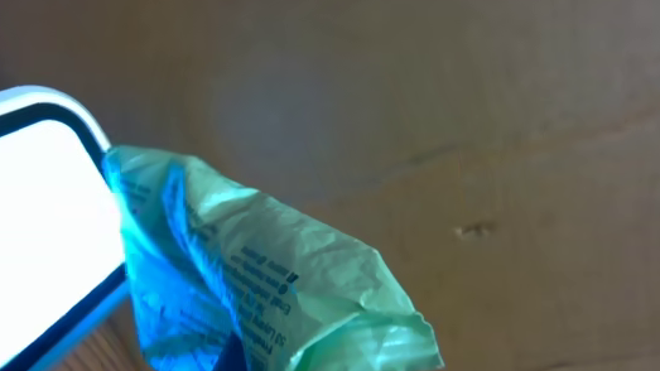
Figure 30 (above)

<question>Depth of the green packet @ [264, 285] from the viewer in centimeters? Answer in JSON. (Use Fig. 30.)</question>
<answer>{"estimate_cm": 7.7}</answer>
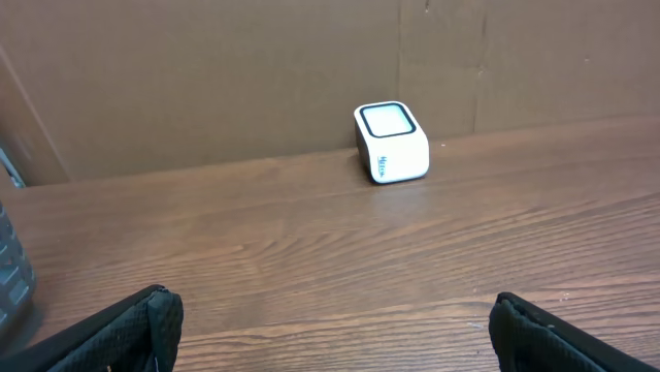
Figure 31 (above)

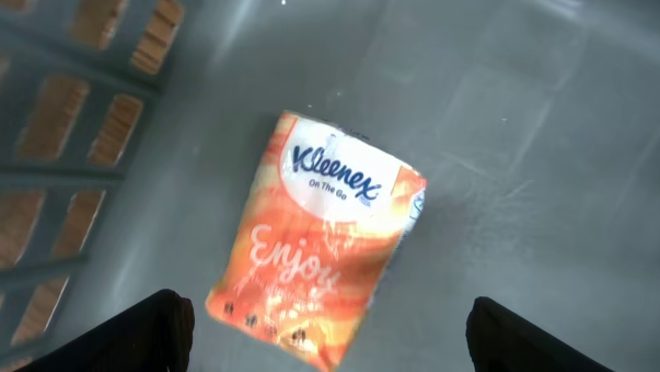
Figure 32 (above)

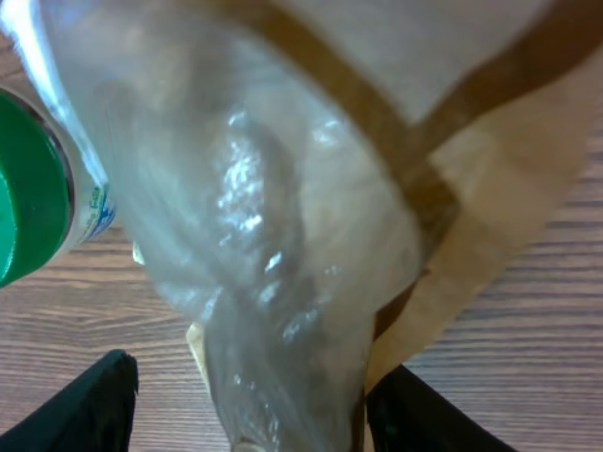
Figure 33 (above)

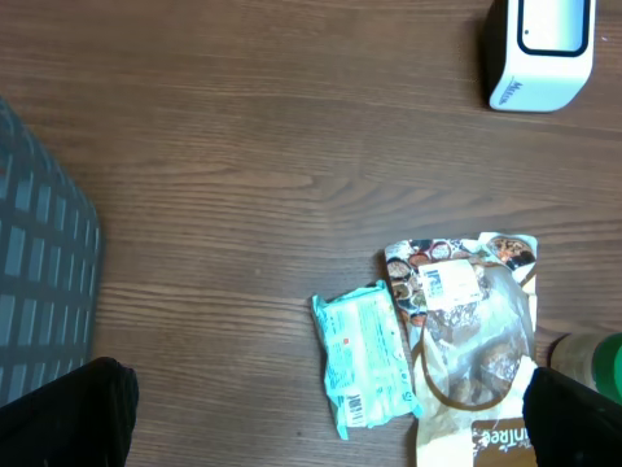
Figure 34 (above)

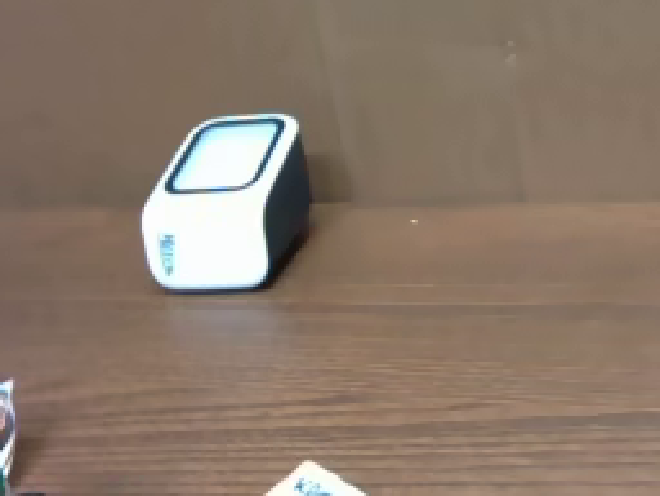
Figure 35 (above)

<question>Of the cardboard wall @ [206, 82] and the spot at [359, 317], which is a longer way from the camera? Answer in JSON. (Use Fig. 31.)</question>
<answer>{"estimate": "cardboard wall @ [206, 82]"}</answer>
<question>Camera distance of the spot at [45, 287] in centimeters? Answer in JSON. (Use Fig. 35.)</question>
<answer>{"estimate_cm": 67.3}</answer>
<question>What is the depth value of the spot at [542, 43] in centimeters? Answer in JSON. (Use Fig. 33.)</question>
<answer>{"estimate_cm": 15.0}</answer>
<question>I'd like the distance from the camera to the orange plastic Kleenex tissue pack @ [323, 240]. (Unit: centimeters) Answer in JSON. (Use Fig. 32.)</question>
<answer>{"estimate_cm": 11.2}</answer>
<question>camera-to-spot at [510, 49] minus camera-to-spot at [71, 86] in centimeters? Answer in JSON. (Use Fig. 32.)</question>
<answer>{"estimate_cm": 3.1}</answer>
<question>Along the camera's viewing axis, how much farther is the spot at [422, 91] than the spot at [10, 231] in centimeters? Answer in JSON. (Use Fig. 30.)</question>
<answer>{"estimate_cm": 8.3}</answer>
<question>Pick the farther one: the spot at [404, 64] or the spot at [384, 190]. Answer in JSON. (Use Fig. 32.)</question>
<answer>{"estimate": "spot at [404, 64]"}</answer>
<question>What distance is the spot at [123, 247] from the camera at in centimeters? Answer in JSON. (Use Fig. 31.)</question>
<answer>{"estimate_cm": 42.3}</answer>
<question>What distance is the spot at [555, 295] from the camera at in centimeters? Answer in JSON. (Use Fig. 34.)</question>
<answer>{"estimate_cm": 40.7}</answer>
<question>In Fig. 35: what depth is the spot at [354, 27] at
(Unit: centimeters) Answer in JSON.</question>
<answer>{"estimate_cm": 64.0}</answer>
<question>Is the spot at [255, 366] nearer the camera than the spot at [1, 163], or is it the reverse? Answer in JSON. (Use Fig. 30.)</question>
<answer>{"estimate": "spot at [255, 366]"}</answer>
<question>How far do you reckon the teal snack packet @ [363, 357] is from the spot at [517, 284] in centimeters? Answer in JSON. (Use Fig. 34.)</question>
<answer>{"estimate_cm": 15.9}</answer>
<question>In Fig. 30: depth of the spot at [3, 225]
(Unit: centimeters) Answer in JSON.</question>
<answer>{"estimate_cm": 11.8}</answer>
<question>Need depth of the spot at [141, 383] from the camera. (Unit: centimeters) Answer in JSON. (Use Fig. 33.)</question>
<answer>{"estimate_cm": 21.9}</answer>
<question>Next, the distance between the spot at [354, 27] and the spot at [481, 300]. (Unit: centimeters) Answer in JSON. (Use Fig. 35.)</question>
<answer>{"estimate_cm": 24.8}</answer>
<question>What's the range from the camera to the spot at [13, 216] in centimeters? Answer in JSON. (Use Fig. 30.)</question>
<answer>{"estimate_cm": 12.1}</answer>
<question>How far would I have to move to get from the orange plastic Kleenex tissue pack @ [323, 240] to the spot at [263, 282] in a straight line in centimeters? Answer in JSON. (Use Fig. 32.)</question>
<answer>{"estimate_cm": 2.4}</answer>
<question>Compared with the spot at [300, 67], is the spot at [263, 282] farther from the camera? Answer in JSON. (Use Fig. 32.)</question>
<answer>{"estimate": false}</answer>
